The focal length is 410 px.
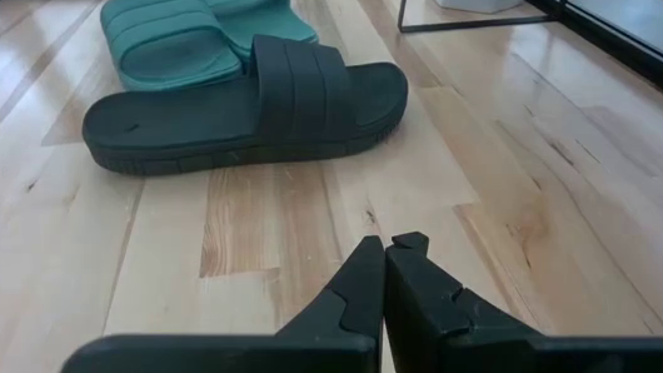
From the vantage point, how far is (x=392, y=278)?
8.5 centimetres

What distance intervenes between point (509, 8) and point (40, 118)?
0.55 meters

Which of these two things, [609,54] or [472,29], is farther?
[472,29]

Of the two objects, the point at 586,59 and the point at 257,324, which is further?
the point at 586,59

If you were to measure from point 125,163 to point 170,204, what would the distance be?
4.6 cm

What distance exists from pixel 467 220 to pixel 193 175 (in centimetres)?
18.8

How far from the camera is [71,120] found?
0.34 meters

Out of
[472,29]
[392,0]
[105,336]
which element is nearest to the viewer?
[105,336]

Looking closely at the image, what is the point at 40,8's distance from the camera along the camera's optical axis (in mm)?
553

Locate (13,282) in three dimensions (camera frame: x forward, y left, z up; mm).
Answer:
(225, 174, -52)

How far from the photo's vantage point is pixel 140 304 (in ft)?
0.70

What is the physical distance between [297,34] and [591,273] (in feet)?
1.04

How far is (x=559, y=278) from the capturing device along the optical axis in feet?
0.72

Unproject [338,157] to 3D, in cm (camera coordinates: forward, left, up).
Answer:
(30.0, -0.5, 2.2)

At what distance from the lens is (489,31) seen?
1.547 feet

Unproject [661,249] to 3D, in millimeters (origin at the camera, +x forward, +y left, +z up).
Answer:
(231, -193, -37)

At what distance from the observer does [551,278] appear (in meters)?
0.22

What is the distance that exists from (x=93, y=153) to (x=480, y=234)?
0.860 ft

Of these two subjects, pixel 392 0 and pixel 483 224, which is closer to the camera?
pixel 483 224

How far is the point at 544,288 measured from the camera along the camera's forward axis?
0.703ft

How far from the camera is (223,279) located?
0.22 m

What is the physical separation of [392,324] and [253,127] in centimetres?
22.0

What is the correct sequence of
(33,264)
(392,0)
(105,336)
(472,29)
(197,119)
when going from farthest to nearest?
(392,0), (472,29), (197,119), (33,264), (105,336)
